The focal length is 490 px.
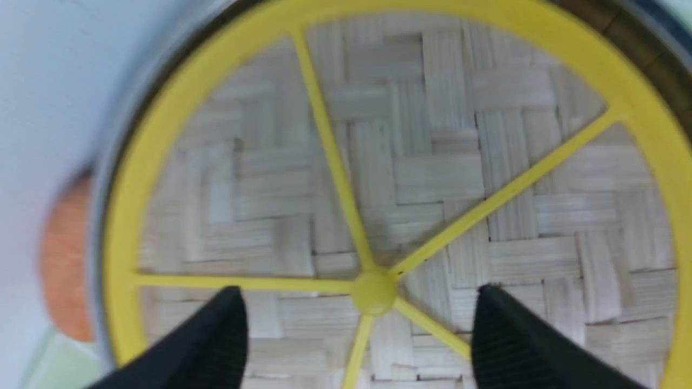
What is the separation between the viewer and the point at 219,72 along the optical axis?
0.704ft

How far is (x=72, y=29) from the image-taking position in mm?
198

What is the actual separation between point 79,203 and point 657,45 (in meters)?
0.26

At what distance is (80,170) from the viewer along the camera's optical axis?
242 mm

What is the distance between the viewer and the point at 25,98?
194 millimetres

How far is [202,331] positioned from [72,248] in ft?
0.64

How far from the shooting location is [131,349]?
215mm

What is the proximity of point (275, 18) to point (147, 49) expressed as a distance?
0.08 m

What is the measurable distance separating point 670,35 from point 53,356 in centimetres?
35.6

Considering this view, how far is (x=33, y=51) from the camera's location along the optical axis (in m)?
0.19

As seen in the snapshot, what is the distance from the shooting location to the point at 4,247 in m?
0.22

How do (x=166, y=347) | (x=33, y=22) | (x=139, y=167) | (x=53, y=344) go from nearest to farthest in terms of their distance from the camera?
(x=166, y=347) < (x=33, y=22) < (x=139, y=167) < (x=53, y=344)

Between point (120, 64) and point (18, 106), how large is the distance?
5.2 cm

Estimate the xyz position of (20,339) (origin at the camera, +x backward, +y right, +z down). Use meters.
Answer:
(-0.263, -0.176, 0.075)

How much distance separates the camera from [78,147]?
233 mm

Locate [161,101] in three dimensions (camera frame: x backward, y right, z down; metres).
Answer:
(-0.219, -0.083, -0.044)

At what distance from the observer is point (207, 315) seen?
9.8 centimetres

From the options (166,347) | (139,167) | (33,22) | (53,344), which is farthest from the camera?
(53,344)

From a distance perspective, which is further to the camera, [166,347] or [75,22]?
[75,22]

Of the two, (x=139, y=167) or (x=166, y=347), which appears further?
(x=139, y=167)

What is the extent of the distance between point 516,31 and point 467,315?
10.8 centimetres

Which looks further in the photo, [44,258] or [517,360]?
[44,258]

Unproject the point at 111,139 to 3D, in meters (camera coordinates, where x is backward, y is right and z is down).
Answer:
(-0.227, -0.110, -0.029)
